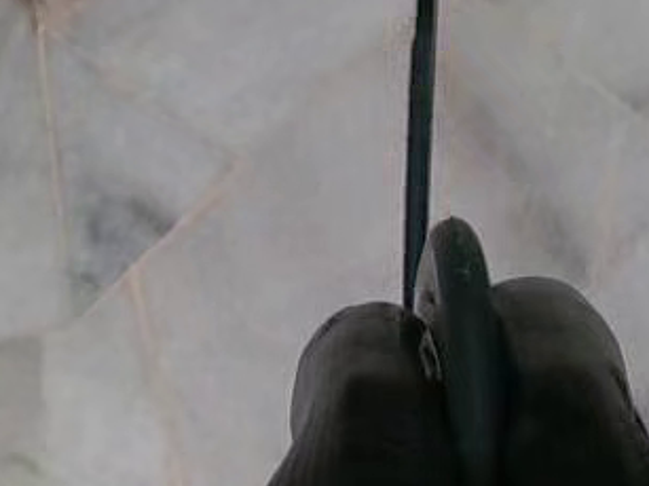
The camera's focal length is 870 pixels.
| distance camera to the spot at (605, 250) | 655 mm. |
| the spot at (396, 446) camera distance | 65 mm. |
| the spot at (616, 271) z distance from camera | 651 mm. |
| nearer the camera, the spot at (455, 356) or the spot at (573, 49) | The spot at (455, 356). |
